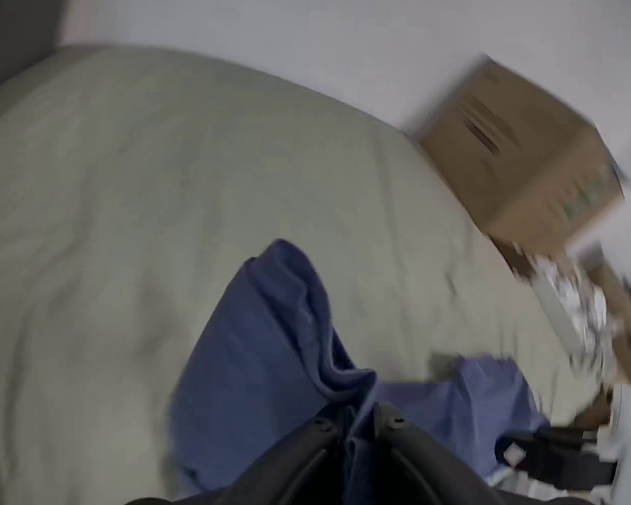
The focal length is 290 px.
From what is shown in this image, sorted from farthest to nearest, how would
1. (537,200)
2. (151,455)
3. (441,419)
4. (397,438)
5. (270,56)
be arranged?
(270,56) > (537,200) > (441,419) > (151,455) > (397,438)

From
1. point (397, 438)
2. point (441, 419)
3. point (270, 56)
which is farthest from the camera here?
point (270, 56)

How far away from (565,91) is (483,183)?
948mm

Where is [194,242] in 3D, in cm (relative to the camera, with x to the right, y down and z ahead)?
(-14.5, -1.5, 33.2)

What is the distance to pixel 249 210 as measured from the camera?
0.407 m

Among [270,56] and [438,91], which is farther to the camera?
[438,91]

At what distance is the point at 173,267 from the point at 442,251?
505 mm

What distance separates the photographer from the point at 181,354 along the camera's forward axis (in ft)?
0.787

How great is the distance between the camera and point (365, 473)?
0.075 metres

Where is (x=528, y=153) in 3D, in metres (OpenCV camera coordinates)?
(0.592, -0.309, 0.648)

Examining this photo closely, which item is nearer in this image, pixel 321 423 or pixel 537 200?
pixel 321 423

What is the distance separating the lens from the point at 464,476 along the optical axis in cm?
4.9

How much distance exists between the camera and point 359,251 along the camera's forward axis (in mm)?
445

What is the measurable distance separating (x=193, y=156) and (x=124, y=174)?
12.0cm

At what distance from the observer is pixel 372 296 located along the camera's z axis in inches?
15.33

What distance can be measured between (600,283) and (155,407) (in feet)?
6.149

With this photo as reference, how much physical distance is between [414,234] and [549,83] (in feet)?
4.035

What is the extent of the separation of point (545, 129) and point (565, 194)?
0.228 meters

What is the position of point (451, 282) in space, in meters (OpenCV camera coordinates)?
(0.257, 0.054, 0.503)

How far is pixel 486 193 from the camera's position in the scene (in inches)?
30.26

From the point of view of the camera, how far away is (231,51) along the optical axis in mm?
802

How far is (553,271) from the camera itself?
2.853ft

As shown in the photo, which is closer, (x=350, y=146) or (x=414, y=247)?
(x=414, y=247)
